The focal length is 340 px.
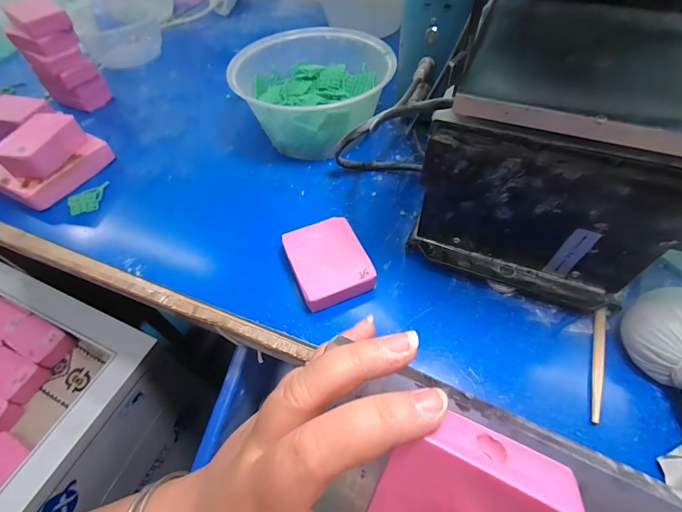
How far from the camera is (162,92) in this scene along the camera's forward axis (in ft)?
1.57

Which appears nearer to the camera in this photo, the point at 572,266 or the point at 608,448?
the point at 608,448

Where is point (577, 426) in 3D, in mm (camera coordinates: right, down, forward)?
(146, 105, 211)

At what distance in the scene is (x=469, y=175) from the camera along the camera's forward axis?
0.21m

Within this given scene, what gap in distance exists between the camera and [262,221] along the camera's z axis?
1.090 ft

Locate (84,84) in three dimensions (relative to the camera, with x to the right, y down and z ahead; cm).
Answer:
(-32.3, -21.6, 43.0)

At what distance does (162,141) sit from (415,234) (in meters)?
0.33

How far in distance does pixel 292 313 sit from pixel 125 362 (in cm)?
27.8

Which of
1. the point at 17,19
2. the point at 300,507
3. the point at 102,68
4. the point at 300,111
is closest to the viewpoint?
the point at 300,507

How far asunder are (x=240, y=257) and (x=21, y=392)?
1.205 ft

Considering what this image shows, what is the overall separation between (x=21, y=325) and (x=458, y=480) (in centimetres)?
59.4

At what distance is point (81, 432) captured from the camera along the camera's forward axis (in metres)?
0.37

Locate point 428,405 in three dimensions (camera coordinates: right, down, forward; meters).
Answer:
(0.029, 0.049, 0.112)

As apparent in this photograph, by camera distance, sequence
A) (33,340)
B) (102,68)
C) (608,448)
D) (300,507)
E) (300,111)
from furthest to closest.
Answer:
1. (102,68)
2. (33,340)
3. (300,111)
4. (608,448)
5. (300,507)

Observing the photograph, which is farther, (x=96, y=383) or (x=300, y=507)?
(x=96, y=383)

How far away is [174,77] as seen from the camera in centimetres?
50.0

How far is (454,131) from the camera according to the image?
20.7 centimetres

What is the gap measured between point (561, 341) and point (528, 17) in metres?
0.22

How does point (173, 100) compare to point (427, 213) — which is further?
point (173, 100)

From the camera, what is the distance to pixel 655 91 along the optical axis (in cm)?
16.3

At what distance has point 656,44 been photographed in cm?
19.1

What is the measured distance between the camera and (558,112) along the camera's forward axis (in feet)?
0.53

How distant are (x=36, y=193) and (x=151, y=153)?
0.383 ft
